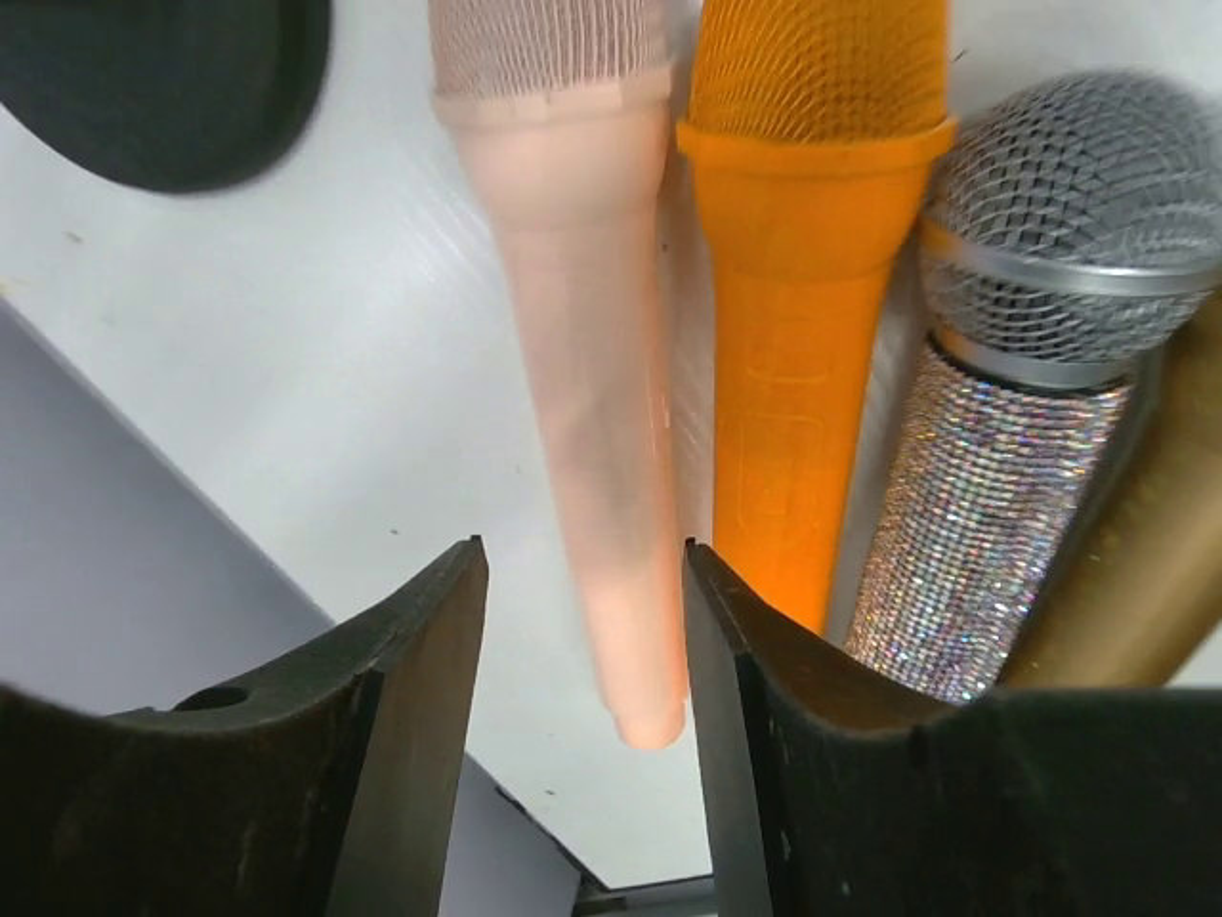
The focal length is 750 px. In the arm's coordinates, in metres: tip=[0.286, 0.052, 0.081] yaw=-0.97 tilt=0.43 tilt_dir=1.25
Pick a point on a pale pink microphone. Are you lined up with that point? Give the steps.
Pale pink microphone: at (554, 86)
Going straight down, the gripper lands at: (635, 461)
Gap right in the image: about -0.011 m
Gap up in the image: about 0.084 m
Image right, in the arm's axes = (cos(yaw), sin(yaw)) = (cos(-0.97), sin(-0.97)) = (0.565, -0.825)
Image up, in the arm's axes = (-sin(yaw), cos(yaw)) = (0.825, 0.565)
Move = gap right * image right + gap up * image up = -0.011 * (0.565, -0.825) + 0.084 * (0.825, 0.565) = (0.063, 0.057) m
Target = tip + move = (0.286, 0.052) + (0.063, 0.057) = (0.349, 0.109) m
Length of the move = sqrt(0.063^2 + 0.057^2) = 0.085 m
Lined up (within 0.02 m)? 0.085 >= 0.02, so no
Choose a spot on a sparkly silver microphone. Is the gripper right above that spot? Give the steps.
Sparkly silver microphone: at (1072, 237)
Going straight down, the gripper lands at: (635, 461)
Gap right in the image: about 0.078 m
Gap up in the image: about 0.061 m
Image right, in the arm's axes = (cos(yaw), sin(yaw)) = (cos(-0.97), sin(-0.97)) = (0.565, -0.825)
Image up, in the arm's axes = (-sin(yaw), cos(yaw)) = (0.825, 0.565)
Move = gap right * image right + gap up * image up = 0.078 * (0.565, -0.825) + 0.061 * (0.825, 0.565) = (0.094, -0.030) m
Target = tip + move = (0.286, 0.052) + (0.094, -0.030) = (0.380, 0.022) m
Length of the move = sqrt(0.094^2 + (-0.030)^2) = 0.099 m
Lined up (within 0.02 m)? 0.099 >= 0.02, so no
